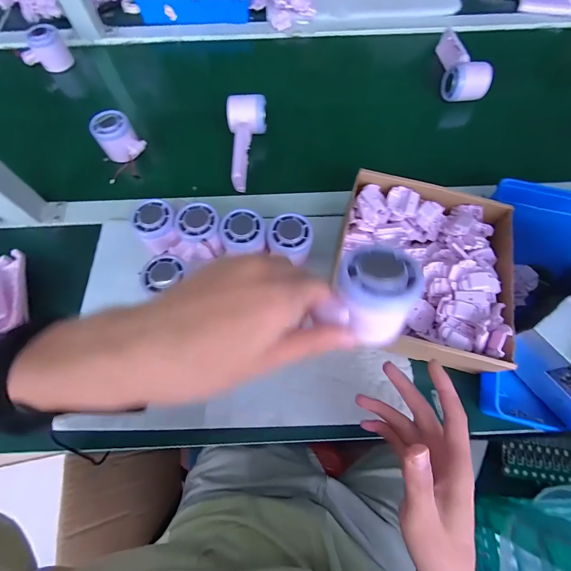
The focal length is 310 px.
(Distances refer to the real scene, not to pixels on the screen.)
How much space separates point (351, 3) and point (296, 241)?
2.095 ft

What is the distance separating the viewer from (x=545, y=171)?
91.6 cm

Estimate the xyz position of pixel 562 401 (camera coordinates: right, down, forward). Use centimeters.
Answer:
(28.7, 12.1, 32.3)

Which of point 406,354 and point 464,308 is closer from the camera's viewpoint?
point 464,308

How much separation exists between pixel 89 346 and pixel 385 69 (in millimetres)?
1360

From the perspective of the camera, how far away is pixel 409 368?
1.204ft

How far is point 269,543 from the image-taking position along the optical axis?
377 millimetres

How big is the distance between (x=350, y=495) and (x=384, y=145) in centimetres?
128.6

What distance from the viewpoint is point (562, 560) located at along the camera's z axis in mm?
347

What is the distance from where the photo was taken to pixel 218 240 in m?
0.38

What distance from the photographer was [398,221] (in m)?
0.40

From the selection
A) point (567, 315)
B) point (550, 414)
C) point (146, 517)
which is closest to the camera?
point (567, 315)

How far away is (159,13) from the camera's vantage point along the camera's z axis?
2.125 ft

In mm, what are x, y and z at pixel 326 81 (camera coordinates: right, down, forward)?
(165, -819, 1251)

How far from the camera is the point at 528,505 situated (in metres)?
0.44

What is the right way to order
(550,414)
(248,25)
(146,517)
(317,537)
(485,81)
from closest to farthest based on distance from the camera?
1. (550,414)
2. (317,537)
3. (146,517)
4. (485,81)
5. (248,25)

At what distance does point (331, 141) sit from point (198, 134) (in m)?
0.74

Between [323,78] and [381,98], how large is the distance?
0.25 m

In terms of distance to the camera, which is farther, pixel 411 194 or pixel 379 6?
pixel 379 6

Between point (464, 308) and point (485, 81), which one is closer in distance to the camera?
point (464, 308)

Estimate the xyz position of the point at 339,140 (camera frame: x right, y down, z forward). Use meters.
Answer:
(0.241, -0.647, 1.386)

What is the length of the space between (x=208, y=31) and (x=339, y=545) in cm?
92.0

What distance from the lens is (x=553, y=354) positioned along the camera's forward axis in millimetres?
308
